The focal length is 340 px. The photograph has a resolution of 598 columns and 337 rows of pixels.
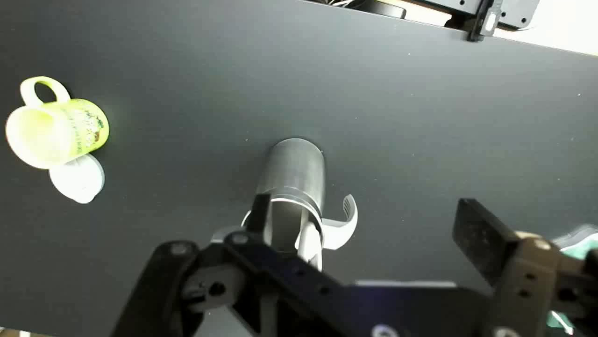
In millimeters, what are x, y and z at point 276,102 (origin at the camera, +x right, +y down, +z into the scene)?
(-38, -105, 526)

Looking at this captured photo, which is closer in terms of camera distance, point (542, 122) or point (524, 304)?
point (524, 304)

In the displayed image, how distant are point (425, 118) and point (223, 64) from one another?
316mm

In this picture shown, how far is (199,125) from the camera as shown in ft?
1.78

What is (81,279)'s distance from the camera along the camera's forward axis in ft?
2.13

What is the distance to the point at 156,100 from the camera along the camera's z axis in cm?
53.2

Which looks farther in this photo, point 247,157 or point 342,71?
point 247,157

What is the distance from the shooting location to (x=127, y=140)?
0.56 m

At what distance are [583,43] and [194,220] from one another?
662mm

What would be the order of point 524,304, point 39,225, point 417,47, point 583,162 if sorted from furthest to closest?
point 39,225
point 583,162
point 417,47
point 524,304

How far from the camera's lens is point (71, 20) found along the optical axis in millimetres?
499

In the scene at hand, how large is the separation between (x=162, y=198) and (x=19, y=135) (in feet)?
0.69

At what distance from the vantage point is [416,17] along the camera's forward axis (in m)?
0.50

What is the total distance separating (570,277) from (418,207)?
1.565 feet

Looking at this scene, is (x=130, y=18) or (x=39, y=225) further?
(x=39, y=225)

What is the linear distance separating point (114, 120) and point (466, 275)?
65.3 cm

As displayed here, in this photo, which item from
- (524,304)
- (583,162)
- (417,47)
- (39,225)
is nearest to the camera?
(524,304)

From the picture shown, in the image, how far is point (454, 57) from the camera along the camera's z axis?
0.50 metres

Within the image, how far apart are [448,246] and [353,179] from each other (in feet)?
0.69

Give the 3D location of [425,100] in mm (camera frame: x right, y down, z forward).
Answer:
(188, -105, 518)

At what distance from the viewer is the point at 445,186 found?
560 millimetres

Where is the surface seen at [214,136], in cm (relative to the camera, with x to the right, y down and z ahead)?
(-13.7, -5.3, 54.7)

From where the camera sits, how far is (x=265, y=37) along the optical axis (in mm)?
498
